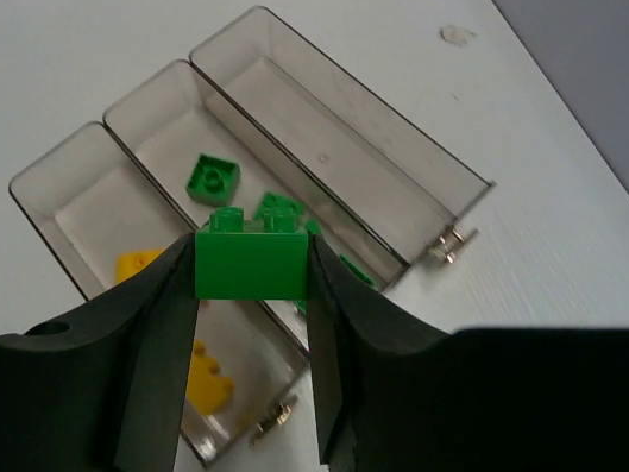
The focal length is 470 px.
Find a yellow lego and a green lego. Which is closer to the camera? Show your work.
Yellow lego: pixel (208, 389), depth ≈ 28.1 cm
Green lego: pixel (245, 258), depth ≈ 12.9 cm
Compare the depths: 12.9 < 28.1
Answer: green lego
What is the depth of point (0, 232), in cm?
36.9
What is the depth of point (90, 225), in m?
0.366
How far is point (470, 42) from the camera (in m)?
0.418
